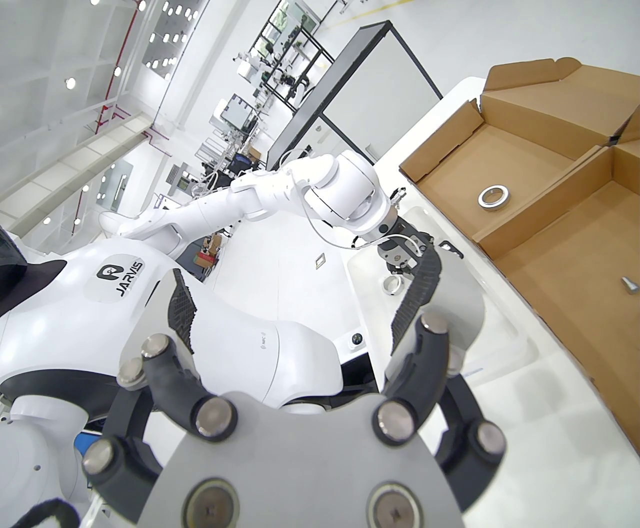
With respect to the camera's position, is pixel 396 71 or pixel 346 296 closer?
pixel 396 71

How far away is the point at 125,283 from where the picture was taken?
0.361m

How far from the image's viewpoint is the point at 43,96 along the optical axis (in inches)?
135.18

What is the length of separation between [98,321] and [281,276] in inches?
103.97

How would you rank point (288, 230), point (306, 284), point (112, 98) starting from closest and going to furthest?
point (306, 284), point (288, 230), point (112, 98)

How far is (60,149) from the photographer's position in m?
4.269

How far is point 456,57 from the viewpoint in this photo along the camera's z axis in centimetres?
188.7

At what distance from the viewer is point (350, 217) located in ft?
1.225

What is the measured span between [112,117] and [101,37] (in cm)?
175.5

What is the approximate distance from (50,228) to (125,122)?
2681mm

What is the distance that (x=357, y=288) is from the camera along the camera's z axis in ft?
2.078

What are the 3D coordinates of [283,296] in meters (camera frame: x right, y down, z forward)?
(-0.243, 0.450, 2.684)

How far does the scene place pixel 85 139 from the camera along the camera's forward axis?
15.585 ft

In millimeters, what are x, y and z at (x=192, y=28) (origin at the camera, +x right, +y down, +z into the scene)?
(-2045, -4217, 4180)

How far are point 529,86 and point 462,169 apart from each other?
244mm

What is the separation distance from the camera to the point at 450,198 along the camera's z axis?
51.9 cm

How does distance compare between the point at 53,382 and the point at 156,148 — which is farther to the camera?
the point at 156,148

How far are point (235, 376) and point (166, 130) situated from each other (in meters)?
6.564

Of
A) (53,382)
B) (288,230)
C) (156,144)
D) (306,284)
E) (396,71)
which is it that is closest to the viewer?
(53,382)

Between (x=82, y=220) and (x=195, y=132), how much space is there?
3233 millimetres

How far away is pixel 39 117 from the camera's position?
3.570 meters

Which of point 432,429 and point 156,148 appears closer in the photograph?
point 432,429

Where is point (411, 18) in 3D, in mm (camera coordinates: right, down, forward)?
(1461, -3211, 2955)
